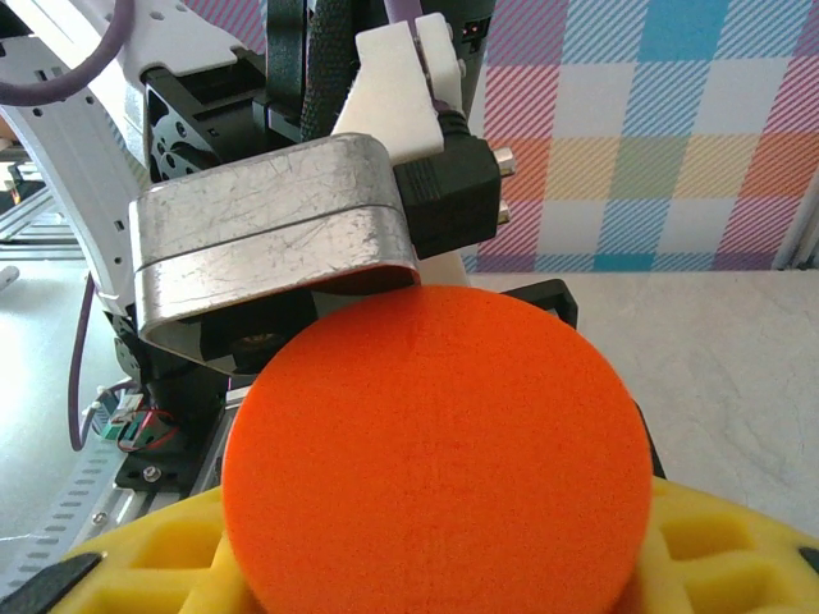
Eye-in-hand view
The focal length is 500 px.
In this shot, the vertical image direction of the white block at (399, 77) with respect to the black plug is up.
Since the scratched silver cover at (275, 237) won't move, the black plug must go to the left in the image to meet it.
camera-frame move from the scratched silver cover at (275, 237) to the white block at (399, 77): 2 centimetres to the right, 3 centimetres up and 2 centimetres forward
